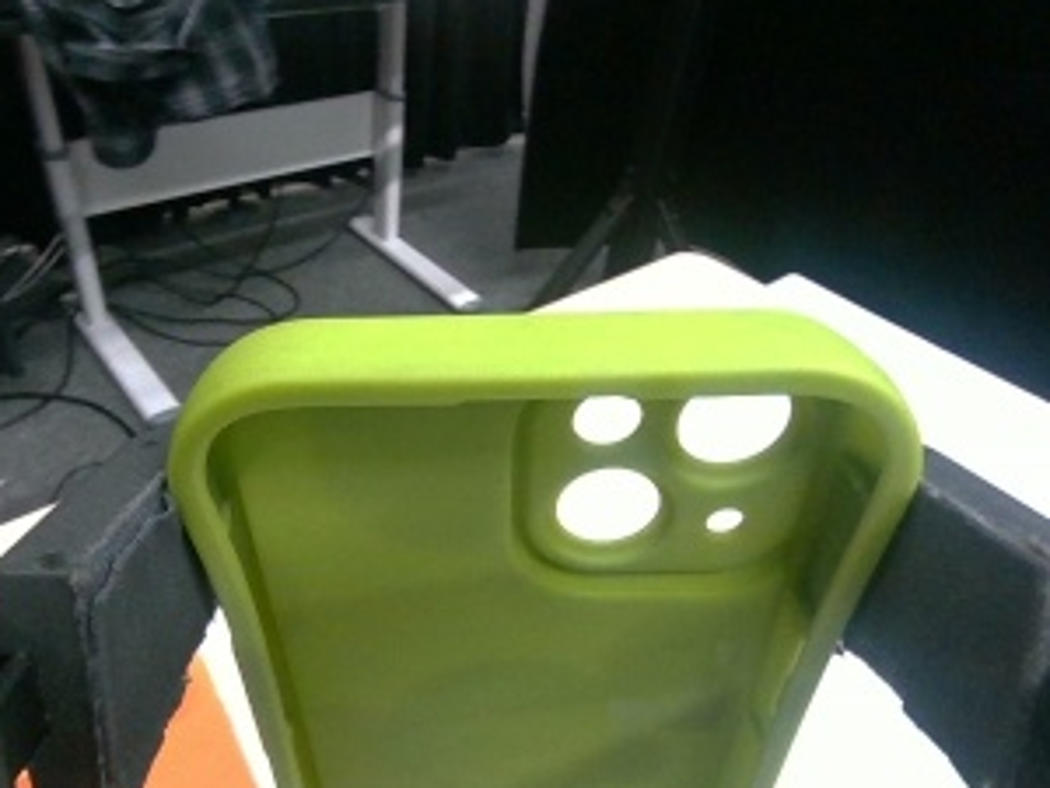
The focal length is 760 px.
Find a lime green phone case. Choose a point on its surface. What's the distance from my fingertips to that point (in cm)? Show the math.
Where the fingertips would meet: pixel (516, 464), depth ≈ 11.4 cm
Lime green phone case: pixel (533, 625), depth ≈ 9.5 cm
Forward = object depth - fingertip depth = 9.5 - 11.4 = -1.9 cm
Right of the fingertips ≈ 0.1 cm
Down from the fingertips ≈ 1.9 cm
Straight-line distance = sqrt(forward^2 + right^2 + down^2) = sqrt((-1.9)^2 + 0.1^2 + 1.9^2) = 2.7 cm
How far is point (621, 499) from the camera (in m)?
0.42
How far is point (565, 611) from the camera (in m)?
0.09
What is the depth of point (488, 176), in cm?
243.9
